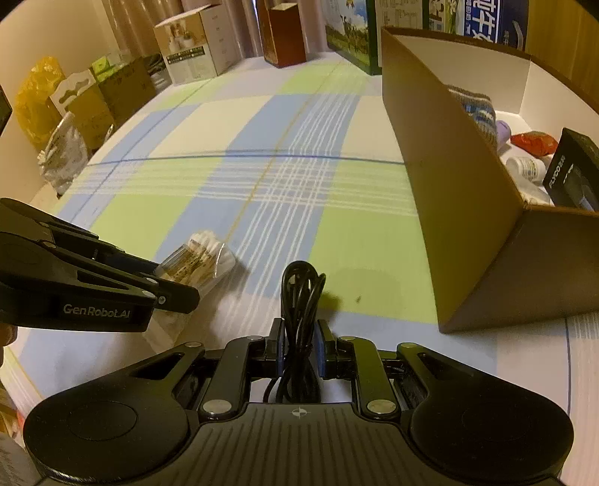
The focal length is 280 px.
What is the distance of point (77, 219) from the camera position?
31.7cm

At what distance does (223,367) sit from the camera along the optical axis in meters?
0.072

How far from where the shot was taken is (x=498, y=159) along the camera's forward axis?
8.5 cm

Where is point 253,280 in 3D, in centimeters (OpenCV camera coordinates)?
(-3.5, 2.9, 21.1)

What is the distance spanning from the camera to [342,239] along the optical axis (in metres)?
0.224

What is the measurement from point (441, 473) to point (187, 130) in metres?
0.479

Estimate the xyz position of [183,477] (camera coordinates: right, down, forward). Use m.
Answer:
(-0.020, 0.040, 0.032)

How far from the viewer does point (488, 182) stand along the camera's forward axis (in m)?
0.095

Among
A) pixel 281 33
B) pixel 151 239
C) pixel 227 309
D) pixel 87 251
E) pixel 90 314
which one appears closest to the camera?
pixel 90 314

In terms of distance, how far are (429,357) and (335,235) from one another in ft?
0.515

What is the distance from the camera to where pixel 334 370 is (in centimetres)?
9.3

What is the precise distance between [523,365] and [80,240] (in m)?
0.305

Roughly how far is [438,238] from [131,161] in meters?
0.439

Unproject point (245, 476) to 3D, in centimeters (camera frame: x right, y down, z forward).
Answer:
(-0.9, 4.0, 3.5)

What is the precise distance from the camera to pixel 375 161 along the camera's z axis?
0.921ft

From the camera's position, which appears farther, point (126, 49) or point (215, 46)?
point (126, 49)

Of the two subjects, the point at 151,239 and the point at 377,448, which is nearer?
the point at 377,448

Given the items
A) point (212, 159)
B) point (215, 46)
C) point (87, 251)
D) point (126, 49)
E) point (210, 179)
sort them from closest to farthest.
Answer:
point (87, 251), point (210, 179), point (212, 159), point (215, 46), point (126, 49)

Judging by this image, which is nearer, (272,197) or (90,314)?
(90,314)

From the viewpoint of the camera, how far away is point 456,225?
0.446 feet

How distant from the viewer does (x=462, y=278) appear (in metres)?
0.128

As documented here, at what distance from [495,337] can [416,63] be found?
207mm

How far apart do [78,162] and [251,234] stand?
115.4 cm
